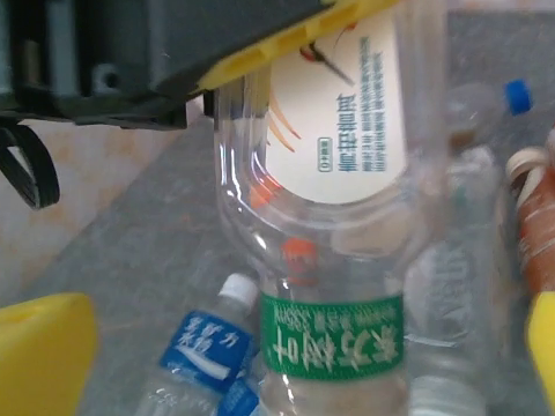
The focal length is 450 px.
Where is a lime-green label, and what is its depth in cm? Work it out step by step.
Position in the image: (312, 341)
Edges: (332, 304), (332, 379)
Apparent span = 379 - 304 = 75 px
True span ≈ 1.9 cm
Depth = focal length · true span / apparent span = 450 · 1.9 / 75 = 11.4 cm
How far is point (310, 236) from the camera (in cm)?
10.7
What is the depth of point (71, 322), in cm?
8.5
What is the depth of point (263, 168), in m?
0.105
